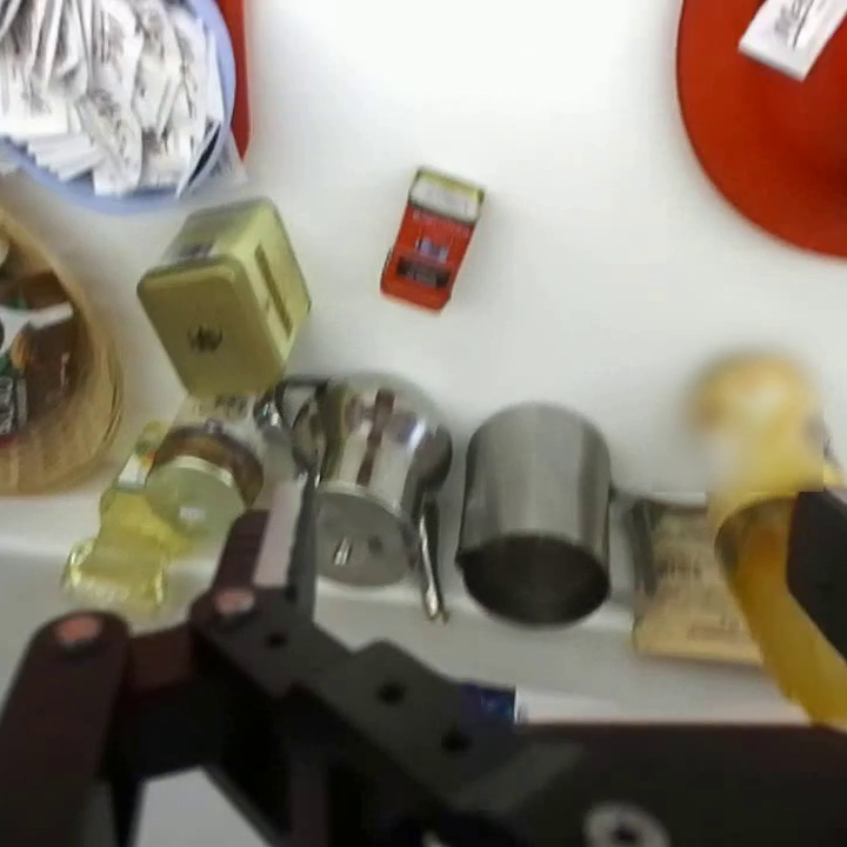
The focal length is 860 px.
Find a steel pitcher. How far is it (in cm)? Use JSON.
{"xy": [537, 506], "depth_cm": 53.9}
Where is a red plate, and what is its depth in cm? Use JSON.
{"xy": [761, 142], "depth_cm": 46.5}
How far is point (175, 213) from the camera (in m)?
0.566
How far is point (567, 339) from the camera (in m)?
0.576
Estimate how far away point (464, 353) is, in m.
0.597
